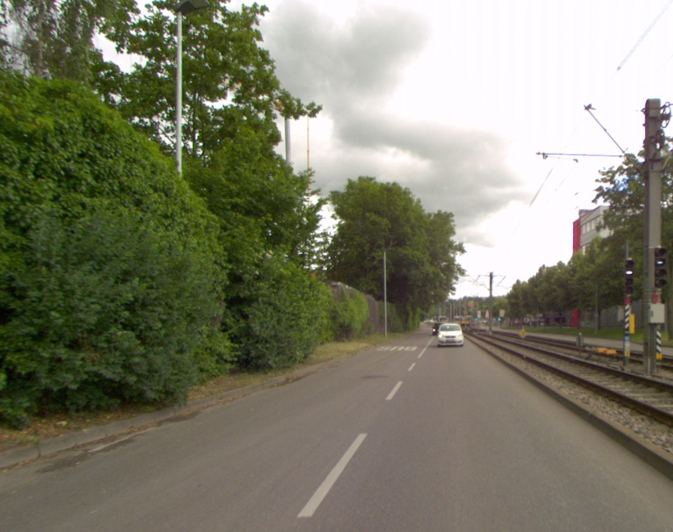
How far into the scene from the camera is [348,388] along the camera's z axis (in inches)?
495

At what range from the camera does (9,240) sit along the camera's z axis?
281 inches

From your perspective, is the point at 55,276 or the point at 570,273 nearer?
the point at 55,276

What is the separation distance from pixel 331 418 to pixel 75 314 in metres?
4.12

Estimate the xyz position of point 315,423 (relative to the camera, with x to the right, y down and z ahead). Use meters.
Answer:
(-0.29, 2.73, 8.45)

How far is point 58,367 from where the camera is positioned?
6927 millimetres

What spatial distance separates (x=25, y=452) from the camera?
22.1ft

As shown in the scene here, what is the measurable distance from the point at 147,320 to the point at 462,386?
739 cm

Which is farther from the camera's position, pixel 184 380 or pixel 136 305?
pixel 184 380

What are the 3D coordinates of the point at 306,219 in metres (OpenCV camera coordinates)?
(-0.78, -1.49, 17.14)

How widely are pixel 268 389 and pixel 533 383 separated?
21.7 ft

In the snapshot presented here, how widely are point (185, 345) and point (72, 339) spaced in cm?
246

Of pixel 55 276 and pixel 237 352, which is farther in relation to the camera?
pixel 237 352

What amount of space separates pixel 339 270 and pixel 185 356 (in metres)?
63.6

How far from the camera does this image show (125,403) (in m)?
8.11

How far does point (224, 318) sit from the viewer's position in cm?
1365

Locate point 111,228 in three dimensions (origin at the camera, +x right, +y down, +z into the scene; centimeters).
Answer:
(-303, -47, 792)

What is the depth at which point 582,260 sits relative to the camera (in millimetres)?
72416

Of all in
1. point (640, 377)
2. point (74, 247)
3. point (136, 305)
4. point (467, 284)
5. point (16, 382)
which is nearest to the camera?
point (16, 382)

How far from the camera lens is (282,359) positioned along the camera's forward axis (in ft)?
47.0

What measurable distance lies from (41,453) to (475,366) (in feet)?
43.0

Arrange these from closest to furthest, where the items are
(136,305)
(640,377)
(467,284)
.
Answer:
(136,305) < (640,377) < (467,284)

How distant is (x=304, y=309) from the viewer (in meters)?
15.3
